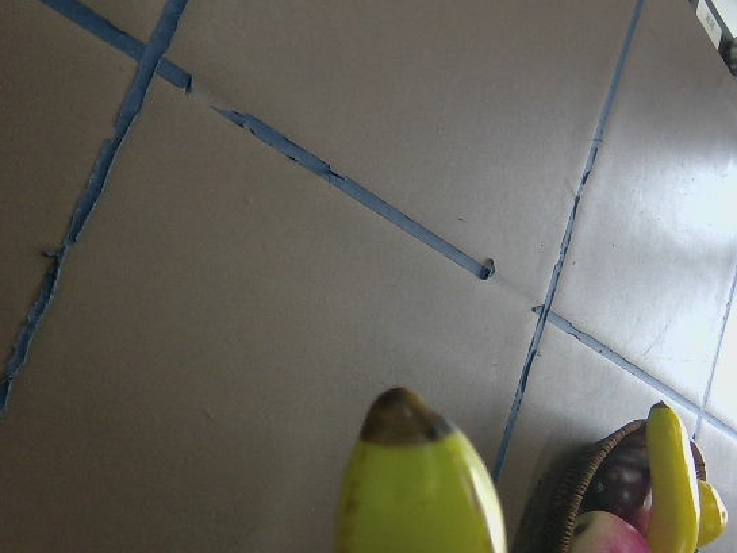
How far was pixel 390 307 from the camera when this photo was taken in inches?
17.54

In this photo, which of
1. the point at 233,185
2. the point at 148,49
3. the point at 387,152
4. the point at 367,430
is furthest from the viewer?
the point at 387,152

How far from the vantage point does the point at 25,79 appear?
286mm

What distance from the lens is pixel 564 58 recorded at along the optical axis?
55.8cm

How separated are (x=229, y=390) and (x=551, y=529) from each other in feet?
1.192

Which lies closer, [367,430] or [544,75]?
[367,430]

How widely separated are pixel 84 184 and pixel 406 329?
239 millimetres

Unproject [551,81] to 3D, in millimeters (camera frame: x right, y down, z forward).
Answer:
(157, -168, 547)

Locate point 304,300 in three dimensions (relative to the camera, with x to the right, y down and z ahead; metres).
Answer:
(-0.040, 0.015, 0.397)

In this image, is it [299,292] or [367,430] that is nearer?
[367,430]

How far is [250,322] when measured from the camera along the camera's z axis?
1.222 feet

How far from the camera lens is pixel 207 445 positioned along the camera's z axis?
36.0cm

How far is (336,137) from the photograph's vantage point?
403 mm

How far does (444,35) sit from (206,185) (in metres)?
0.220

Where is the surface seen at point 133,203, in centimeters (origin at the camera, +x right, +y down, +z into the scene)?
(-12.1, -3.7, 32.2)

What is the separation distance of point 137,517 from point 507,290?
1.092 feet

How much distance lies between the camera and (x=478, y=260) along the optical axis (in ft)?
1.651

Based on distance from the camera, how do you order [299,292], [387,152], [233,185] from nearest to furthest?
1. [233,185]
2. [299,292]
3. [387,152]

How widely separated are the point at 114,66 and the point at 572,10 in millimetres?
414

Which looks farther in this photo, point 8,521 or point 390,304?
point 390,304

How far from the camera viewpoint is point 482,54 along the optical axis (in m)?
0.488

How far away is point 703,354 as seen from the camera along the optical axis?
31.82 inches

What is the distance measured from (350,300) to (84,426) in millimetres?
180
